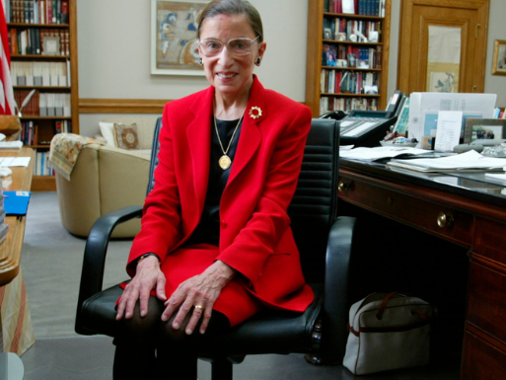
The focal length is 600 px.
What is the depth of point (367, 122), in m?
2.527
